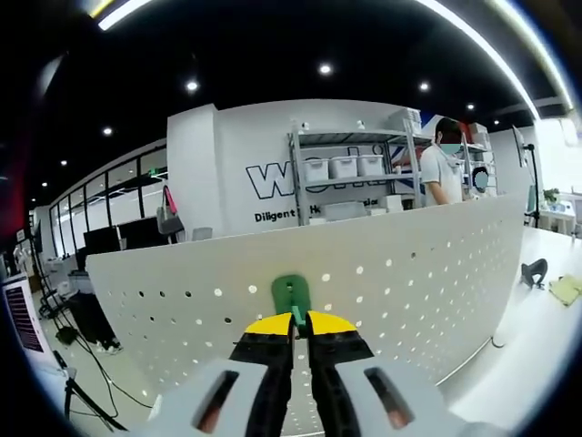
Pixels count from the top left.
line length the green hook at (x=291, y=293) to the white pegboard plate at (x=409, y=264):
10 centimetres
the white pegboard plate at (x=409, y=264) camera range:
14 centimetres
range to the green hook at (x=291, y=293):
12 centimetres
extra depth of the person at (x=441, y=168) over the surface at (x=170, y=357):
99 centimetres
